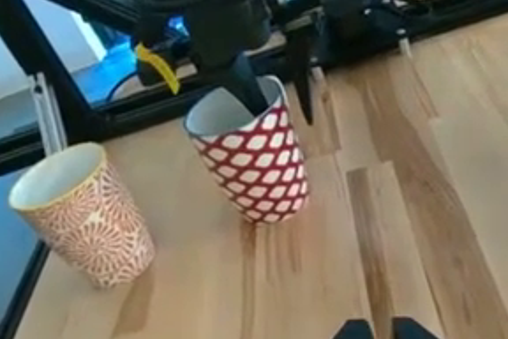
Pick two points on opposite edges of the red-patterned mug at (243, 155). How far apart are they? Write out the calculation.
True size ≈ 7.4 cm
Edges: (207, 166), (295, 141)
Size in pixels = √((295 − 207)² + (166 − 141)²) = 91 px
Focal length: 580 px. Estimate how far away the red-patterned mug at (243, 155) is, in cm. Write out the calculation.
Depth = focal length × true size / size in pixels = 580 × 7.4 / 91 = 47.2 cm
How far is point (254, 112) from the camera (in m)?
0.459
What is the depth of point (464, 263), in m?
0.413
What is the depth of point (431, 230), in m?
0.447
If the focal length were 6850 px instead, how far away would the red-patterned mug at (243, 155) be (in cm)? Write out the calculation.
Depth = focal length × true size / size in pixels = 6850 × 7.4 / 91 = 557.0 cm
